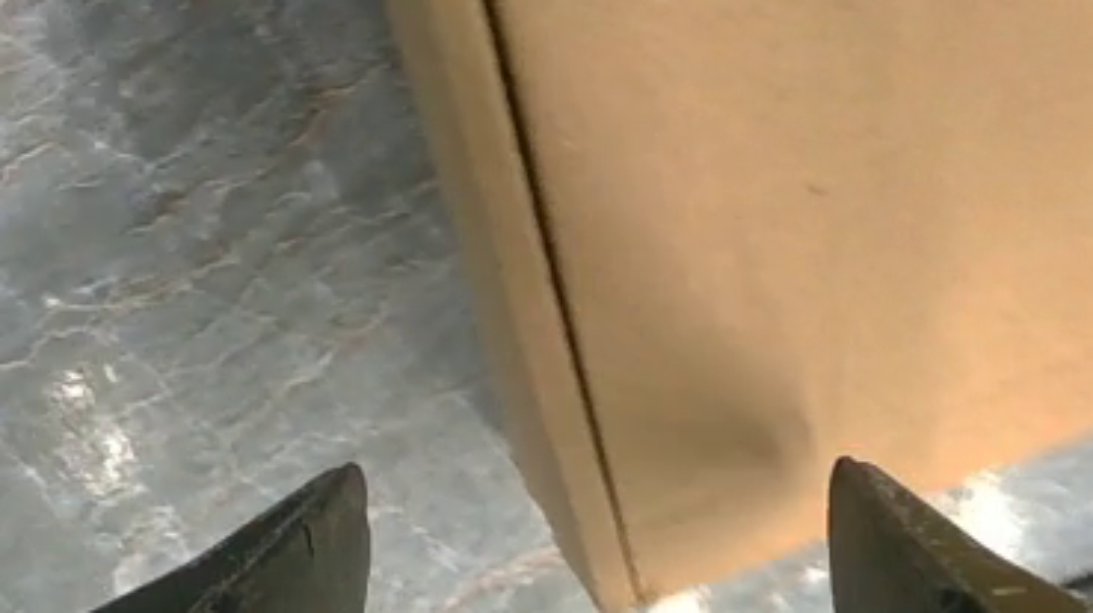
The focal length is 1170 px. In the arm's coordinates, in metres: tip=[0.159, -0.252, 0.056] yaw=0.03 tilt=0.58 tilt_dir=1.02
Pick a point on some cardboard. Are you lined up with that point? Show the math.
Cardboard: pixel (925, 122)
Going straight down, the gripper lands at: (592, 501)
Gap right in the picture ≈ 0.041 m
Gap up in the picture ≈ 0.047 m
Picture right, in the arm's axes = (cos(yaw), sin(yaw)) = (cos(0.03), sin(0.03)) = (1.000, 0.030)
Picture up, in the arm's axes = (-sin(yaw), cos(yaw)) = (-0.030, 1.000)
Move = gap right × picture right + gap up × picture up = 0.041 × (1.000, 0.030) + 0.047 × (-0.030, 1.000) = (0.040, 0.048) m
New position = tip + move = (0.159, -0.252) + (0.040, 0.048) = (0.199, -0.204) m
Distance to move = √(0.040² + 0.048²) = 0.062 m
Lined up (within 0.02 m)? 0.062 ≥ 0.02, so no
